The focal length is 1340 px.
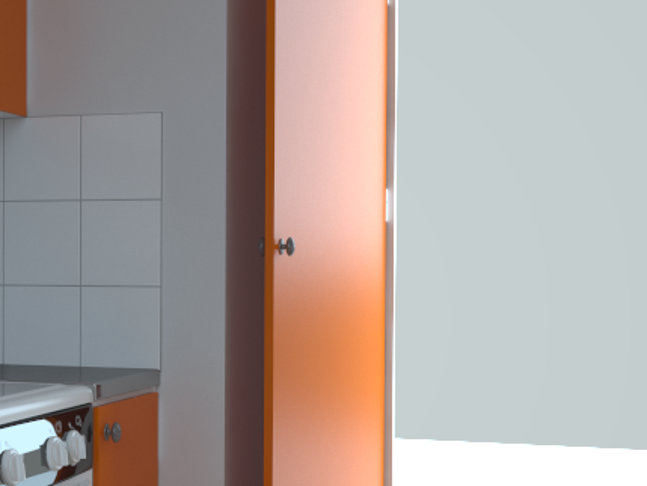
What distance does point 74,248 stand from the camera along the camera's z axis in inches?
114

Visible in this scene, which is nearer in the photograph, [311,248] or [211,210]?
[211,210]

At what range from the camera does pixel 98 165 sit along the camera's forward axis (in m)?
2.87

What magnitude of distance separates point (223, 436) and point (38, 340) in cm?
47

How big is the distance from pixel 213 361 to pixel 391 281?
927mm

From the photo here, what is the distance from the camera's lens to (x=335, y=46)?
318 cm

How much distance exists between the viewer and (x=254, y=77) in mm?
3030

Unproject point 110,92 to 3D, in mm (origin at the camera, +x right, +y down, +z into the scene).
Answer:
(-461, -325, 2877)

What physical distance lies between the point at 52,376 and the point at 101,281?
0.32 metres

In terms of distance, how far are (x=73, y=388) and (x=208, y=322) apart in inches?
18.5

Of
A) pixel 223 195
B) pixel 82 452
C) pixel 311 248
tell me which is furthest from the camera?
pixel 311 248

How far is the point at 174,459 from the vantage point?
111 inches

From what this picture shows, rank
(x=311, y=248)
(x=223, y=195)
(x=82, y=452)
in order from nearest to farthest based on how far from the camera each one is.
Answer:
(x=82, y=452), (x=223, y=195), (x=311, y=248)

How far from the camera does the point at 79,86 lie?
289 centimetres

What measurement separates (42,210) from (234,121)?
0.47 m

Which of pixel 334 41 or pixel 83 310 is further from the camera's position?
pixel 334 41

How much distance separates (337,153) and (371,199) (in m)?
0.32

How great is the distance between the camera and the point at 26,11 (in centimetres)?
291

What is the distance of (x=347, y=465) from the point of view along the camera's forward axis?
328 cm

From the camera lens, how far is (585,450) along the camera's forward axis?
16.2 metres

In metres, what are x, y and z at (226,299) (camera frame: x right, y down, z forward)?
(-0.20, 0.12, 2.82)

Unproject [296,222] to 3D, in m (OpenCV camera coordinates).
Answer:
(-0.06, -0.04, 2.91)
